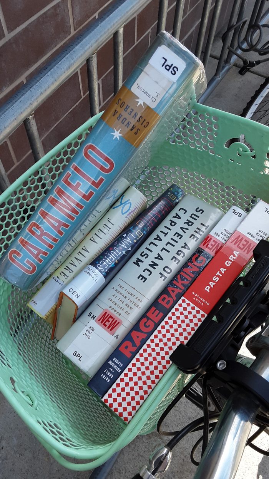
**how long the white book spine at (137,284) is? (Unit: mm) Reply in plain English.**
A ruler laid along the white book spine at (137,284) would read about 215 mm.

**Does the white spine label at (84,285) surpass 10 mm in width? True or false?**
true

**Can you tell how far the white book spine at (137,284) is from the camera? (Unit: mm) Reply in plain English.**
The scene depth at the white book spine at (137,284) is 538 mm.

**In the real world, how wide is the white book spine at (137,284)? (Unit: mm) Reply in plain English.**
The white book spine at (137,284) measures 46 mm across.

